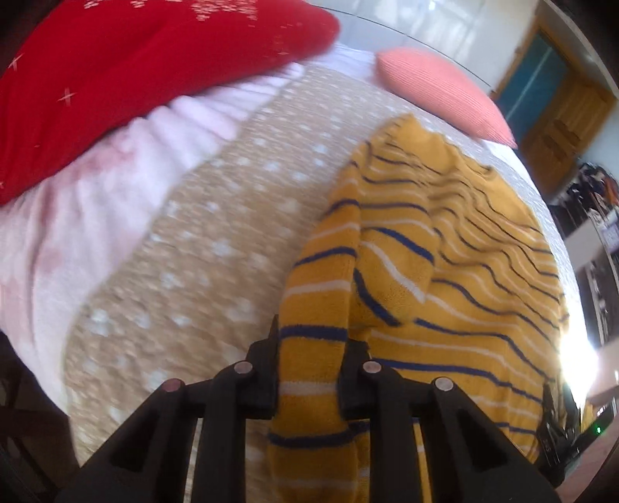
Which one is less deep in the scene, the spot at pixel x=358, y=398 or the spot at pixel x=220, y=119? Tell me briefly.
It's the spot at pixel x=358, y=398.
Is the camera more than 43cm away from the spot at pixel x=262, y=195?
No
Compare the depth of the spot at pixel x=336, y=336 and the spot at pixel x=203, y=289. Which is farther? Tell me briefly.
The spot at pixel x=203, y=289 is deeper.
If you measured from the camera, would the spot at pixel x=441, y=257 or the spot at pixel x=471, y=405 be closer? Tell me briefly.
The closer one is the spot at pixel x=471, y=405.
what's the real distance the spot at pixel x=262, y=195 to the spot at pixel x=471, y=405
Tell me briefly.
Close to 18.8cm.
